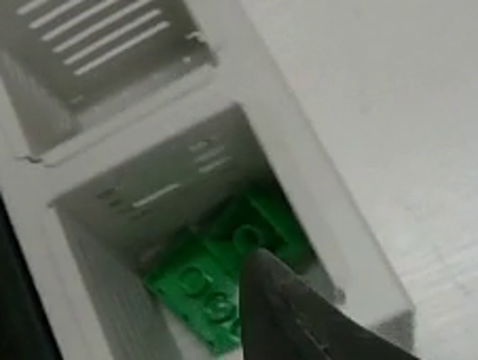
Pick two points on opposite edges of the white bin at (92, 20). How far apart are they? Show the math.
Actual span ≈ 10.6 cm
Edges: (15, 229), (290, 93)
Apparent span = √((290 − 15)² + (229 − 93)²) = 307 px
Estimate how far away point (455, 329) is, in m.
0.36
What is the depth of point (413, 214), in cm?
38.0
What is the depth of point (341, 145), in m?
0.40
